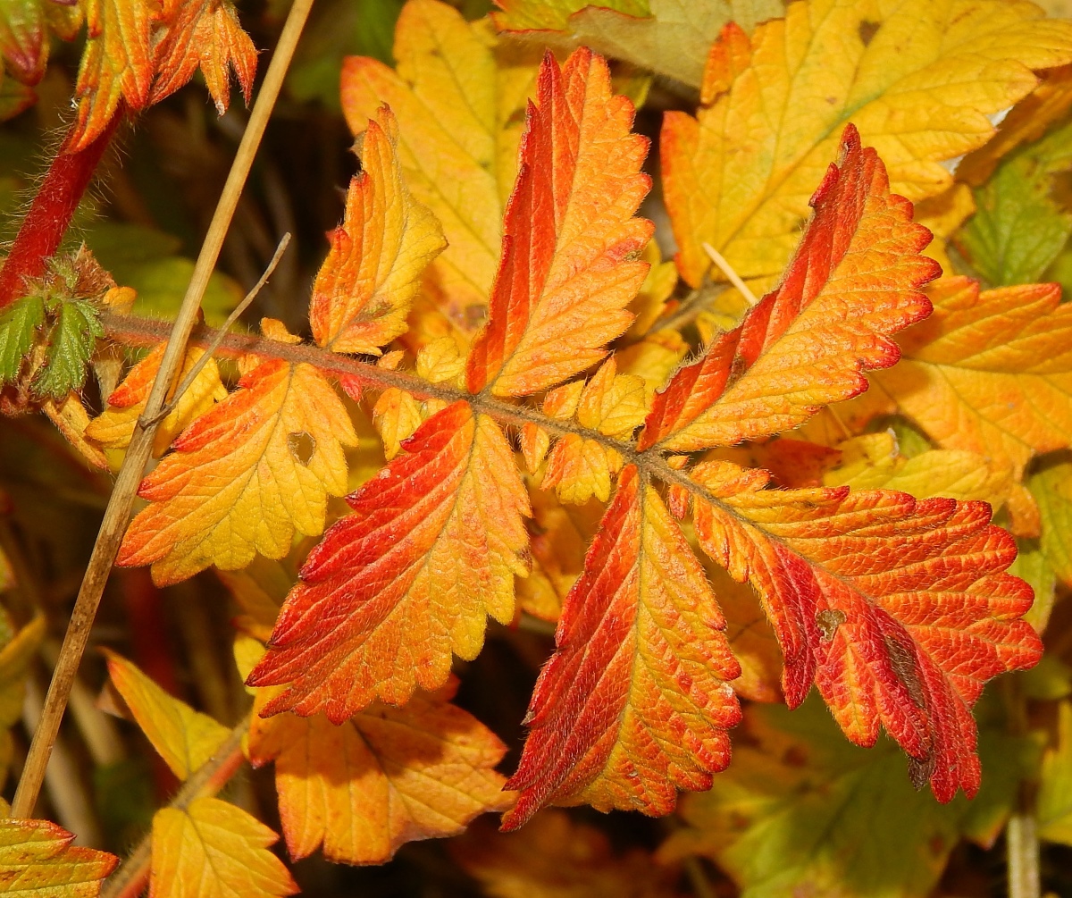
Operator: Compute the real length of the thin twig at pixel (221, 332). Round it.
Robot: 1 inch.
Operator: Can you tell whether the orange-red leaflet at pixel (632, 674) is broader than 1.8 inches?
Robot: No.
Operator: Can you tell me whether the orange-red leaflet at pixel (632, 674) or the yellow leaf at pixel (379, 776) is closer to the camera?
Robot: The orange-red leaflet.
